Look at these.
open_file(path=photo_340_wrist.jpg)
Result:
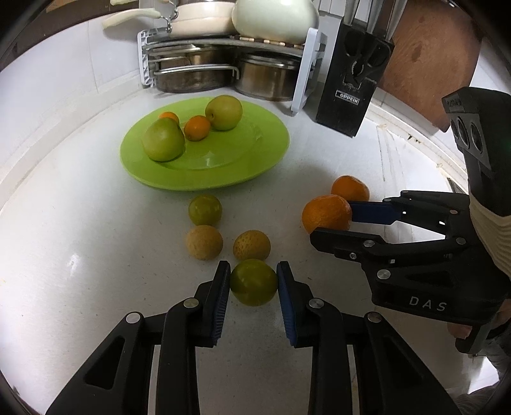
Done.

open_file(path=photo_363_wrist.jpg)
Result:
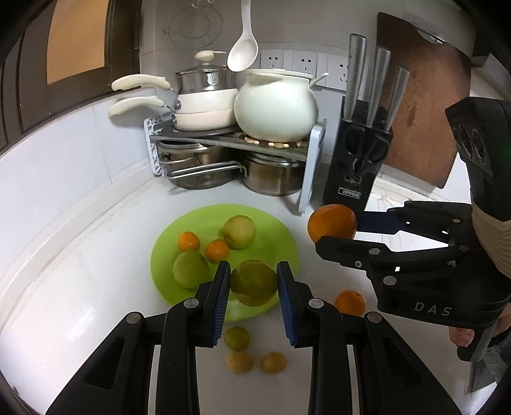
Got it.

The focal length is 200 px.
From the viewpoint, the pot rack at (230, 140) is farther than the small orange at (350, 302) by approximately fourteen centimetres.
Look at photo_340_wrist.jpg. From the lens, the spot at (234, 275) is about eleven centimetres away.
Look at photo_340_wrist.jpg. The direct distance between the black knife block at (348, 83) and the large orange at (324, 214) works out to twenty-six centimetres.
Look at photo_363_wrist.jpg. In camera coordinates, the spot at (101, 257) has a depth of twenty-seven centimetres.
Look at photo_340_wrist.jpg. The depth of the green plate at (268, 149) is twenty-two centimetres.
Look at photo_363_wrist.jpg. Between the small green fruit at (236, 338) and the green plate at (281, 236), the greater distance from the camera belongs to the green plate.
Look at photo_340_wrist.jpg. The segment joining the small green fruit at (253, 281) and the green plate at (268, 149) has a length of sixteen centimetres.
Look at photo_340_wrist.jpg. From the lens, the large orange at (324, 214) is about fourteen centimetres away.
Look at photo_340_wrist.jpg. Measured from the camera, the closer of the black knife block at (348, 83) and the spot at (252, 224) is the spot at (252, 224).
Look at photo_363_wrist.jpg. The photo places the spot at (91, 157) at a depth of thirty-one centimetres.
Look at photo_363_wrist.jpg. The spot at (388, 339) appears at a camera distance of five centimetres.
